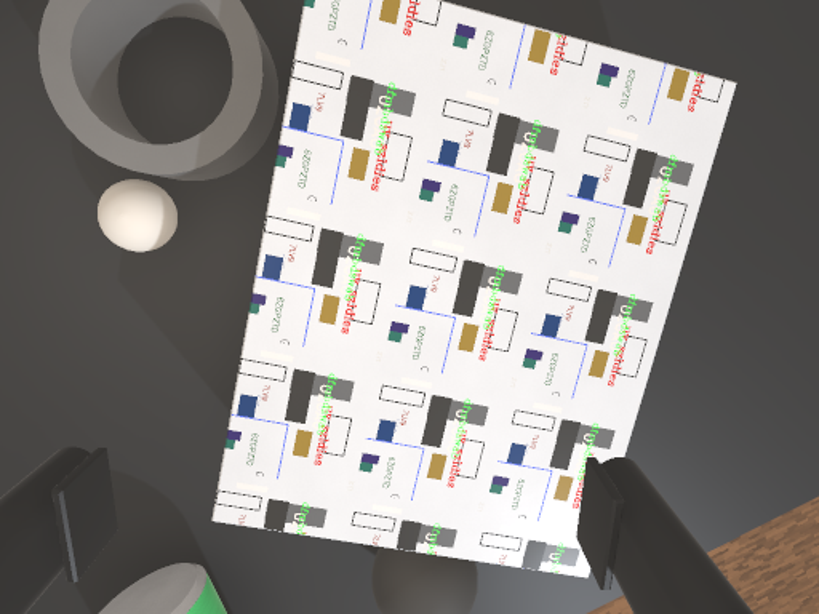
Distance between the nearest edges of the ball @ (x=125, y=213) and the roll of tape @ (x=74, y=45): 0.005 m
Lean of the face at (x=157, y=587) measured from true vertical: 0 deg
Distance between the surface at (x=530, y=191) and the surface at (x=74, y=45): 0.229 m
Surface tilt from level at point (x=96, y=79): 90 deg
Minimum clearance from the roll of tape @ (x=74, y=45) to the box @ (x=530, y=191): 0.021 m
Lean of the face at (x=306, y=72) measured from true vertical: 90 deg
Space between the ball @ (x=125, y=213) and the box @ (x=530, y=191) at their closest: 0.062 m
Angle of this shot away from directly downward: 11 deg
